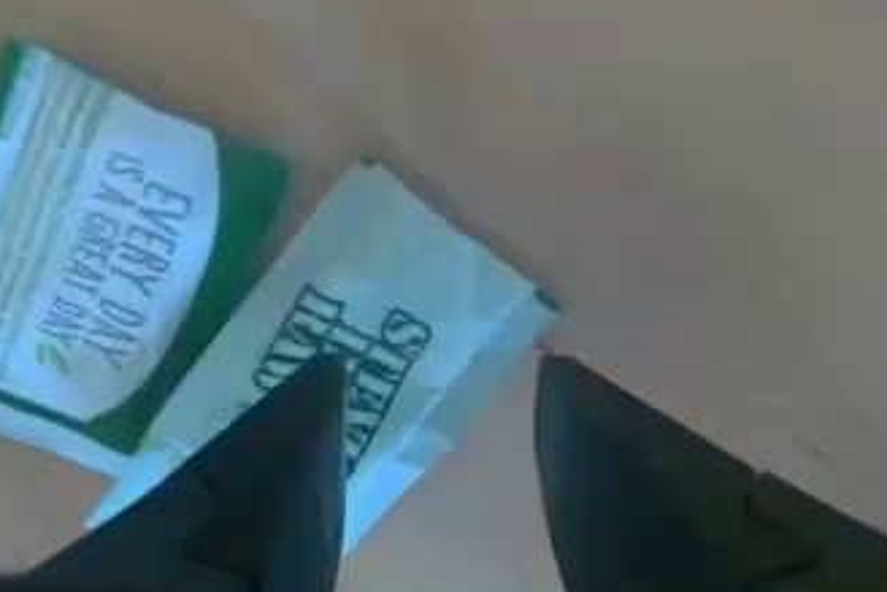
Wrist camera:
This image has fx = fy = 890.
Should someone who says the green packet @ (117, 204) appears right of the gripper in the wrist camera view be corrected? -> yes
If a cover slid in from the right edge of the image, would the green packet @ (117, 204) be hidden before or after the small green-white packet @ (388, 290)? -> after
